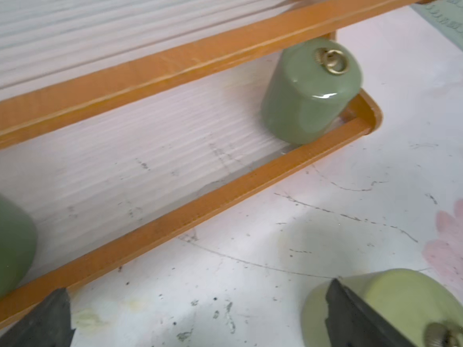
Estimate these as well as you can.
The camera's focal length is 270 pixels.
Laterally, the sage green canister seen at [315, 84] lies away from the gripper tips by 97 mm right.
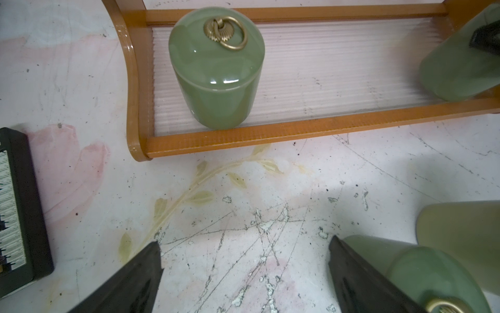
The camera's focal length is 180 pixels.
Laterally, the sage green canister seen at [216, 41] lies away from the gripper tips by 21 mm left.
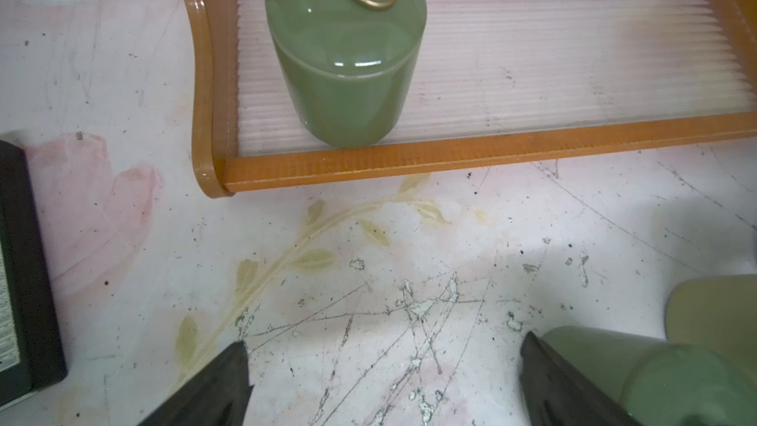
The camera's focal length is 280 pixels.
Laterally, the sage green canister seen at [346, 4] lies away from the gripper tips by 17 mm left.
